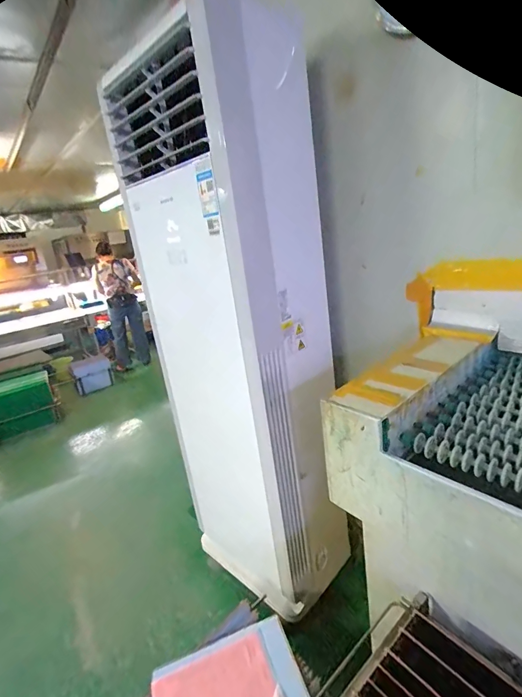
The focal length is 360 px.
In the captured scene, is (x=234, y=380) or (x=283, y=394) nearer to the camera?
(x=283, y=394)

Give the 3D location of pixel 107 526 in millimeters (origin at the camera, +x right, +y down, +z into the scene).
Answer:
(-896, 1033, 2126)

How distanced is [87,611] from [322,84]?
2.433 metres

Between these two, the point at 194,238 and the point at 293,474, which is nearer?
the point at 194,238

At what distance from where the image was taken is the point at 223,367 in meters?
1.720

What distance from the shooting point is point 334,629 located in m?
1.338

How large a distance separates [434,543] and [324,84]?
1.518m

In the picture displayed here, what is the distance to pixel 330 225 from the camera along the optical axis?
1.493 meters

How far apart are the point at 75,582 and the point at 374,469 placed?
1.800 meters

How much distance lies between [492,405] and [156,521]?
1.879m

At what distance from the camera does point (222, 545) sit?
179.5cm

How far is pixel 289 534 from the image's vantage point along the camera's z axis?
1351mm

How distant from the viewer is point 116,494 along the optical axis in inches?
94.52

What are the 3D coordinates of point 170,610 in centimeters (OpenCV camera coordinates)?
(-39.0, 111.7, 157.5)

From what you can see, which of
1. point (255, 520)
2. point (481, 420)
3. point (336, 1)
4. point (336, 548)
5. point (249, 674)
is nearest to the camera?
point (481, 420)

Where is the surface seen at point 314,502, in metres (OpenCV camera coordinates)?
(0.211, 0.607, 1.447)

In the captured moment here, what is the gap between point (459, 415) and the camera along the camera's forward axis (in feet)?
2.694

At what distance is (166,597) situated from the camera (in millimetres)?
1637

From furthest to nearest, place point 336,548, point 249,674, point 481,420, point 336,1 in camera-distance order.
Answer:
point 336,548 > point 336,1 > point 249,674 > point 481,420

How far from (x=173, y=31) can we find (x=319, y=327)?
1.024 metres

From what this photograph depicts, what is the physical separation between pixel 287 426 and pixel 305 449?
7.01 inches

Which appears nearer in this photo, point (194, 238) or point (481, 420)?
point (481, 420)

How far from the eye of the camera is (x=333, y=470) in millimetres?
856
